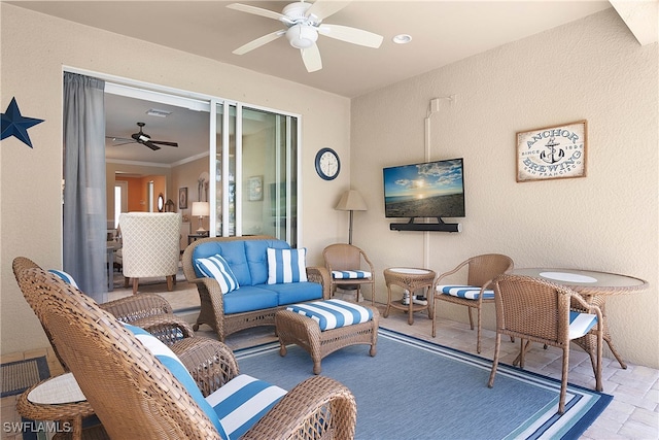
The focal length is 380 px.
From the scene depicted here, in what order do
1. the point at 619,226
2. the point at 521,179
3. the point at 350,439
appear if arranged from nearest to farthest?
1. the point at 350,439
2. the point at 619,226
3. the point at 521,179

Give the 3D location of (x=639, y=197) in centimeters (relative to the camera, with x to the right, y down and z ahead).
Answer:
(252, -18, 307)

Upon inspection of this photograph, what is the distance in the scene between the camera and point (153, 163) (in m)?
11.1

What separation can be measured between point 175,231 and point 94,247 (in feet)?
6.37

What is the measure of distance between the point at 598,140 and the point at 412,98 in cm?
218

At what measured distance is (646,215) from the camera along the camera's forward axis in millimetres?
3031

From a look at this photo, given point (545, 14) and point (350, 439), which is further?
point (545, 14)

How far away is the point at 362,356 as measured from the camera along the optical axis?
3184 mm

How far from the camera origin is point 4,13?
319cm

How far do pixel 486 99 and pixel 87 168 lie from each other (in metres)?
4.14

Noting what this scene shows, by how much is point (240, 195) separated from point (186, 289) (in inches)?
93.8

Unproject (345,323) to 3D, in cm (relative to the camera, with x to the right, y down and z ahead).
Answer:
(13, 81, 298)

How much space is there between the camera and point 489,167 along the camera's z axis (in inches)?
160

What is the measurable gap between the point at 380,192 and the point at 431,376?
2.96 m

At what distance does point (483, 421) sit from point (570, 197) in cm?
229

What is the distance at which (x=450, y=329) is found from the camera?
3.98 meters

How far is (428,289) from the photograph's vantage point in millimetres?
4422

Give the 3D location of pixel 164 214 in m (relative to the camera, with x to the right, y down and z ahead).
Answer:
(-2.43, -0.08, 5.55)

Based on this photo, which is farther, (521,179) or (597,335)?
(521,179)

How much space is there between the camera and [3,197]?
318 centimetres

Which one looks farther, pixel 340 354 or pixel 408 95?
pixel 408 95

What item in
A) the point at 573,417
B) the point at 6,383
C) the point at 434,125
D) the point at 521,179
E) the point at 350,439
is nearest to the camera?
the point at 350,439

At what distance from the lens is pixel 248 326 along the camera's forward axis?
11.4ft
